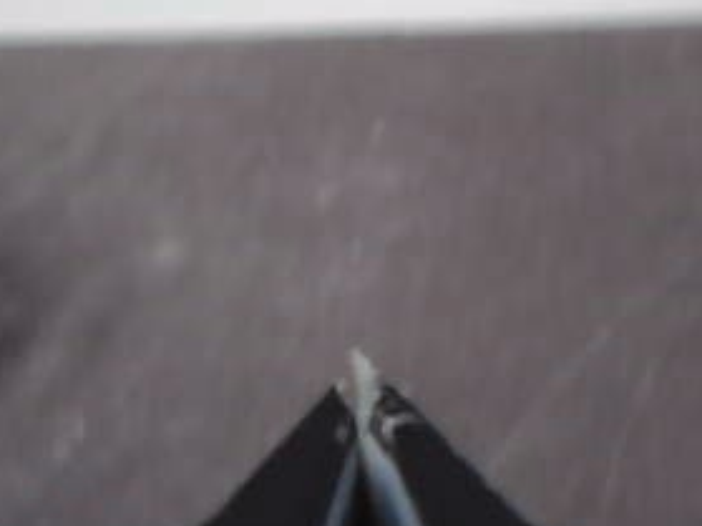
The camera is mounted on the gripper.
Checking: how far is point (454, 164) from my camera right now? Answer: 57.1 cm
Need depth of point (464, 343) from the camera. Answer: 42.9 cm
hey which is further back, point (622, 308) or point (675, 44) Answer: point (675, 44)
Note to self: check how much farther point (469, 225) is from the camera than point (398, 439). Answer: 39.7 cm
Please tell me the depth of point (431, 479) as seen from the camera. Answer: 10.6 cm
